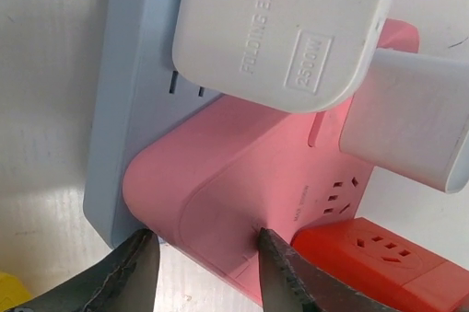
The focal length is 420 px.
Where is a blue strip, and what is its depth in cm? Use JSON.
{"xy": [129, 102], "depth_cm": 13.6}
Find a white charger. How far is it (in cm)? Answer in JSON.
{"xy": [424, 121], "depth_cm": 14.3}
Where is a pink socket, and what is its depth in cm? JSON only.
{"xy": [230, 176], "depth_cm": 13.8}
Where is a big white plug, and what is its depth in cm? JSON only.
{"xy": [286, 28], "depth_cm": 10.9}
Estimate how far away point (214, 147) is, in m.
0.14
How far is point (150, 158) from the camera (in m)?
0.14
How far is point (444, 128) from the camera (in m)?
0.14
